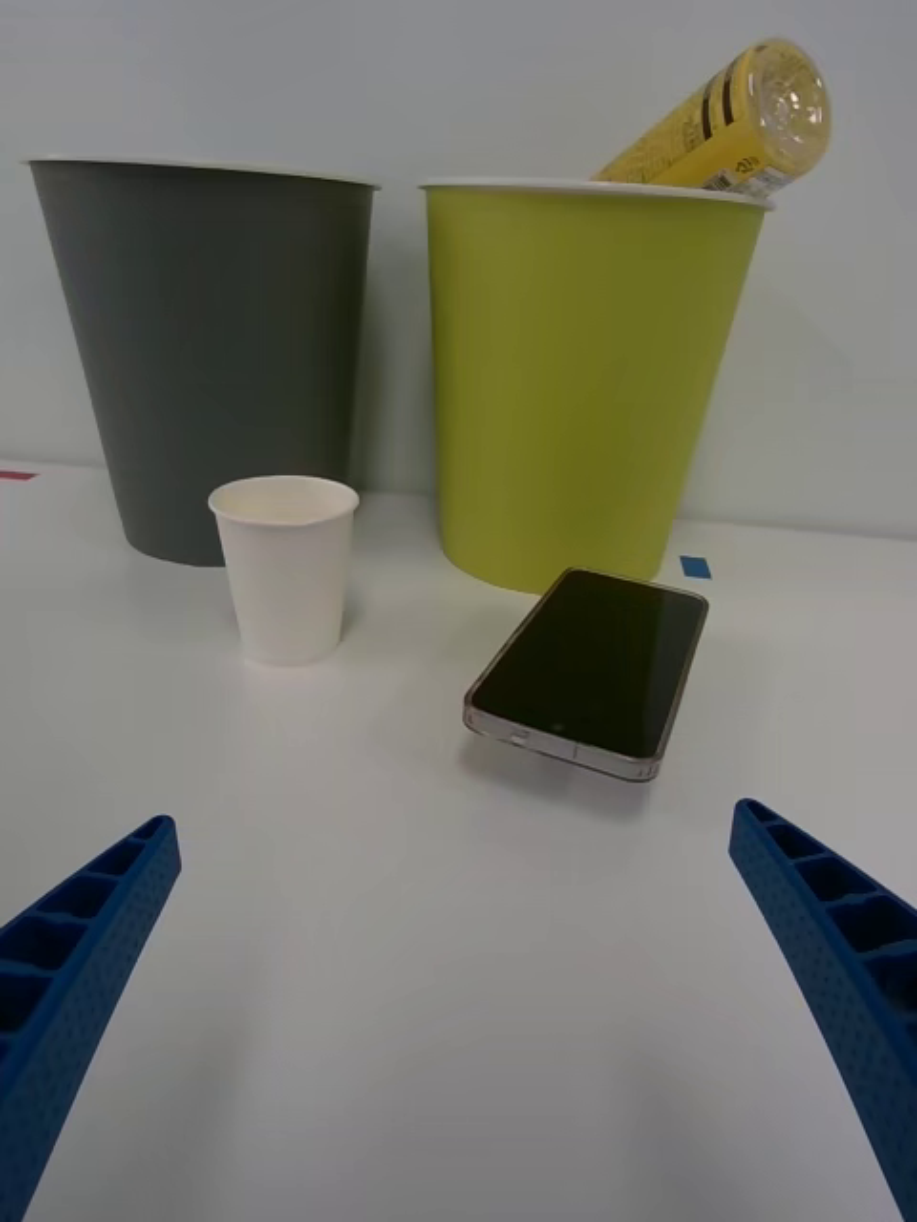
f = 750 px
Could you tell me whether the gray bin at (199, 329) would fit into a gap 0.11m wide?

No.

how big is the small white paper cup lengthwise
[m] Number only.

0.10

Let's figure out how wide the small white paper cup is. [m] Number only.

0.06

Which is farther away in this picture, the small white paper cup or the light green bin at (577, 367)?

light green bin

